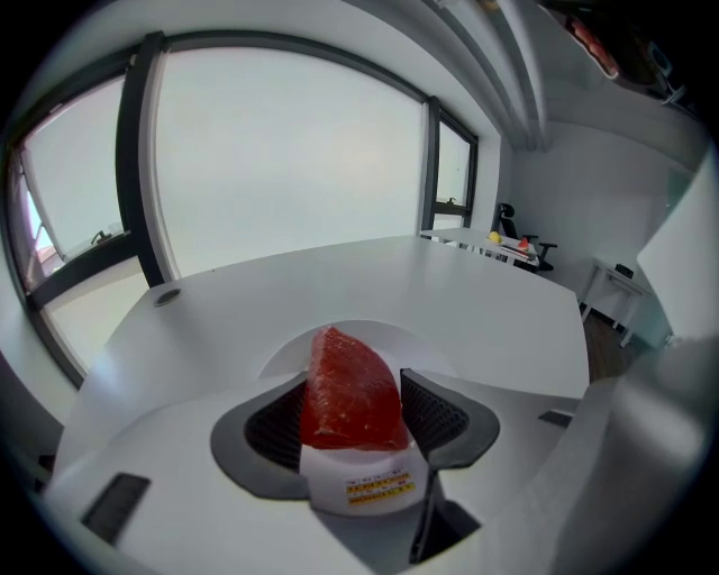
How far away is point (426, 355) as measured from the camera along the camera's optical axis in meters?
0.143

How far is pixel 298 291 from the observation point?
0.265 m

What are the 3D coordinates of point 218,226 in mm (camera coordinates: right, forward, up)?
(-574, 545, 262)

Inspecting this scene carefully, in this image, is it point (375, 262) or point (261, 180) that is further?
point (261, 180)

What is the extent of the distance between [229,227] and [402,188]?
3.433 ft

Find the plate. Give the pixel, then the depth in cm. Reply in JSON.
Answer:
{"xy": [387, 334], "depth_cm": 16.5}

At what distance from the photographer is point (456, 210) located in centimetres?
143.9

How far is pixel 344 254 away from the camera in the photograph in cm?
43.0

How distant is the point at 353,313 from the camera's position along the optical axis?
21.9 centimetres

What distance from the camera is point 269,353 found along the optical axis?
0.156 m

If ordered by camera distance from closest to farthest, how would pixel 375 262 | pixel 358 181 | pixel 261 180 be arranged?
1. pixel 375 262
2. pixel 261 180
3. pixel 358 181

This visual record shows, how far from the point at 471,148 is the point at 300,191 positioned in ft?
6.110

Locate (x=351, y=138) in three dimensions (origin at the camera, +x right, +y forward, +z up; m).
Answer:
(-0.048, 0.704, 0.790)

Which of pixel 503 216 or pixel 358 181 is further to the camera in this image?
pixel 503 216

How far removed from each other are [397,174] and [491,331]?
1.130 m

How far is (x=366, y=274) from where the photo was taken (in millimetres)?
324

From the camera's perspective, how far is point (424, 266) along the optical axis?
14.46 inches

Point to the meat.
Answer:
(351, 386)

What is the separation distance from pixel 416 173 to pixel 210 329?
1396 mm
